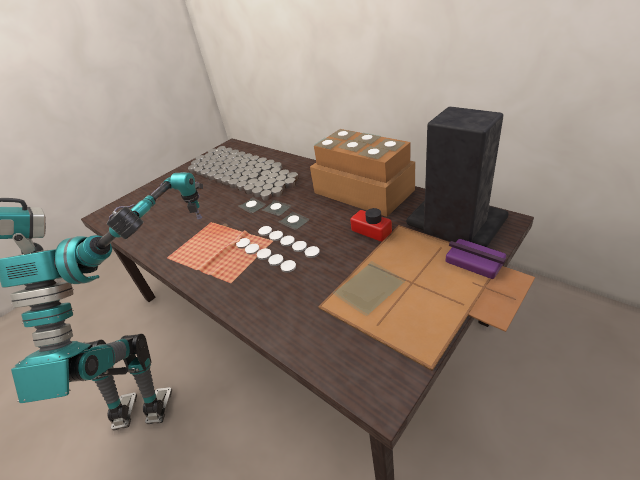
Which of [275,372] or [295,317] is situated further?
[275,372]

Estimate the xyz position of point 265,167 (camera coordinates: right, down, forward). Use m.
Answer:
(-0.349, -0.464, 2.420)

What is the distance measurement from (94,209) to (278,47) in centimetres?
196.3

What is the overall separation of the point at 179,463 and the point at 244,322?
35.93 inches

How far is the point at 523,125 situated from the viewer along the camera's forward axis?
1.970 meters

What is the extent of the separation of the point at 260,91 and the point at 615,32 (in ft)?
7.783

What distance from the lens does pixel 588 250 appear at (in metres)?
2.118

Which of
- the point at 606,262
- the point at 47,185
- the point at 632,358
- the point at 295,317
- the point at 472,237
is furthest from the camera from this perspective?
the point at 47,185

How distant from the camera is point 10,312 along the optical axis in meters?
2.866

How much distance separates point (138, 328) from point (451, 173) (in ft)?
7.266

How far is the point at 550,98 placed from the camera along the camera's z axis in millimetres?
1823

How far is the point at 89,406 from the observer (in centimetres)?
213.7

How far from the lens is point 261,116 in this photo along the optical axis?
3325 millimetres

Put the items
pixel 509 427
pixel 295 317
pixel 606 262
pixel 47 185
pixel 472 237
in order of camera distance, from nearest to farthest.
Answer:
pixel 295 317 < pixel 472 237 < pixel 509 427 < pixel 606 262 < pixel 47 185

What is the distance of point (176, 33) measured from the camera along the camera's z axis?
3.156 metres

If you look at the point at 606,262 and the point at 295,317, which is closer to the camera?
the point at 295,317

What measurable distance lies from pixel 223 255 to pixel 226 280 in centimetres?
18.3

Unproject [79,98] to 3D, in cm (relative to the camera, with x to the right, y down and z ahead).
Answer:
(-176.8, -104.0, 277.8)

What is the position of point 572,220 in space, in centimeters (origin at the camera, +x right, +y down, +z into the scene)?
(139.1, -10.7, 208.2)

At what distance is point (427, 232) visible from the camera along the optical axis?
1.719m

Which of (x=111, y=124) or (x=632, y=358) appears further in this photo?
(x=111, y=124)

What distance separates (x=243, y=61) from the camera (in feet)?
10.097

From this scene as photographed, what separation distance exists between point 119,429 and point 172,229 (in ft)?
3.588
